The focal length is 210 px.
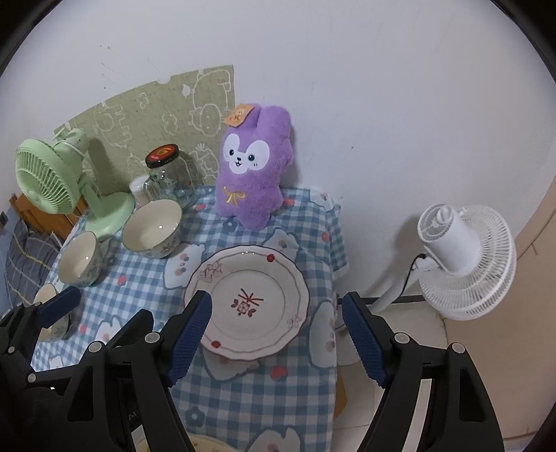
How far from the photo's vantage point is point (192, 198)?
1.437 feet

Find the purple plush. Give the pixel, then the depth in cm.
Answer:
[253,173], 33.3 cm

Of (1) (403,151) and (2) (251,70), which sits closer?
(2) (251,70)

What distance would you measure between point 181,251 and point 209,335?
183mm

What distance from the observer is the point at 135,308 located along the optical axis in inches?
11.78

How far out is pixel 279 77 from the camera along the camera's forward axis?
0.291m

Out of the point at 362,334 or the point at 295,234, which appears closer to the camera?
the point at 362,334

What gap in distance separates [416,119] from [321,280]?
364 mm

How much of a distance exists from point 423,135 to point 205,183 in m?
0.506

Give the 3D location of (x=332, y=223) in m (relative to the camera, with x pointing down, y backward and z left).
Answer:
(-0.036, -0.497, -0.133)

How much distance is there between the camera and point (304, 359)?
25.6 centimetres

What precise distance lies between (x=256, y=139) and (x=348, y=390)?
40.59 inches

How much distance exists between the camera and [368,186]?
1.501 feet

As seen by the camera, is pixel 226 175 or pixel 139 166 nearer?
pixel 226 175

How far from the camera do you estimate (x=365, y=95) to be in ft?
0.970

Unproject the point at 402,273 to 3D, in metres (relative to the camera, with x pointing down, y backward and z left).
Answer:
(0.138, -0.747, -0.506)

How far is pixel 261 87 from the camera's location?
30.7cm

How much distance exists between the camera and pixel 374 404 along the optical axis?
69.7 centimetres
